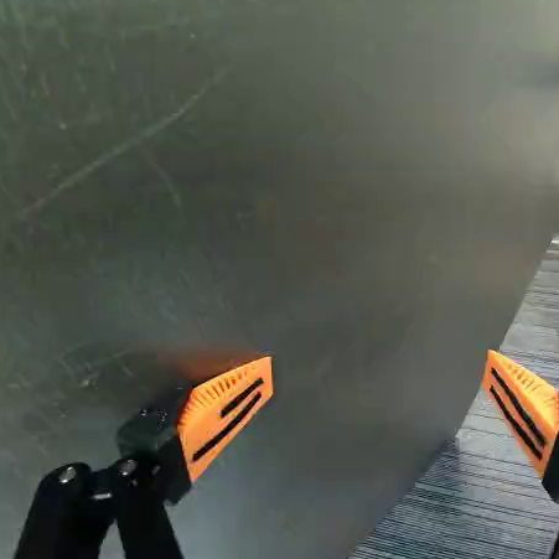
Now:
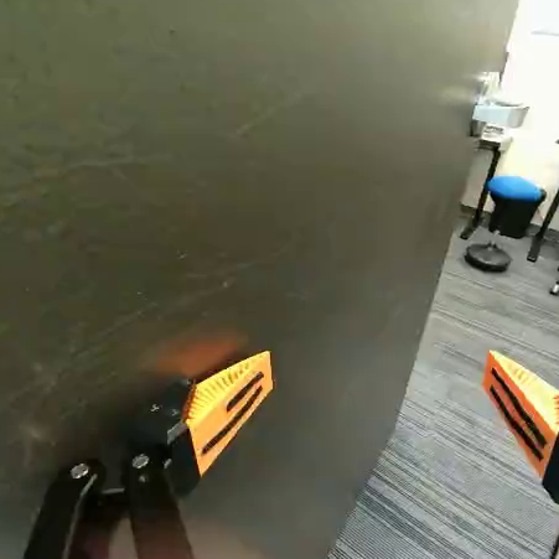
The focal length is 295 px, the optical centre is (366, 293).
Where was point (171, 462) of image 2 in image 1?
on the gripper
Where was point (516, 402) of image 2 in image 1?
on the gripper
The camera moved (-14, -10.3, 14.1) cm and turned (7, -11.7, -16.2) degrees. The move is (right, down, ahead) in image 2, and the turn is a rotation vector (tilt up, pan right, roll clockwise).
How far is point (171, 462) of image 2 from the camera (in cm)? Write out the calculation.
In image 1: it moves with the camera, so can't triangulate
Depth by eye: about 10.9 cm
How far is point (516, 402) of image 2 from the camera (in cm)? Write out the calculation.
In image 1: it moves with the camera, so can't triangulate
Depth by eye: about 14.5 cm
